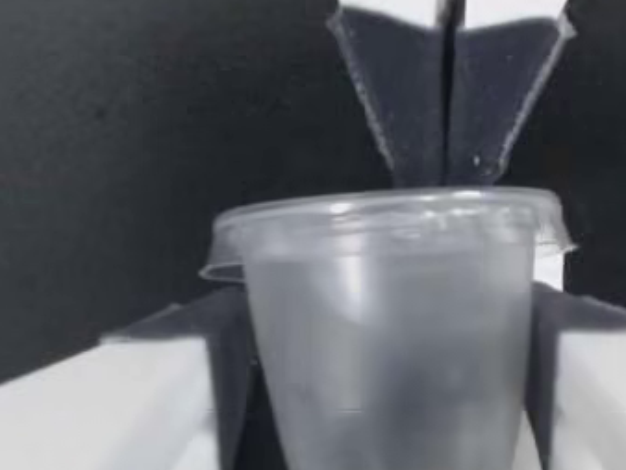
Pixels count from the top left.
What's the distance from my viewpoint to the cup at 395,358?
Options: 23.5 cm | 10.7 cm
10.7 cm

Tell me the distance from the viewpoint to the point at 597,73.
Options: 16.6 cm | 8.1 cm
16.6 cm

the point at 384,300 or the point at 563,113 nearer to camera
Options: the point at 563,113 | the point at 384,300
the point at 384,300

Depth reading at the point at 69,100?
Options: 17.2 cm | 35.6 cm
17.2 cm

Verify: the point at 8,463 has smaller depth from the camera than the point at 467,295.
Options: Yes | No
Yes

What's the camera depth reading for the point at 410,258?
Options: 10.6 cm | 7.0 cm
10.6 cm

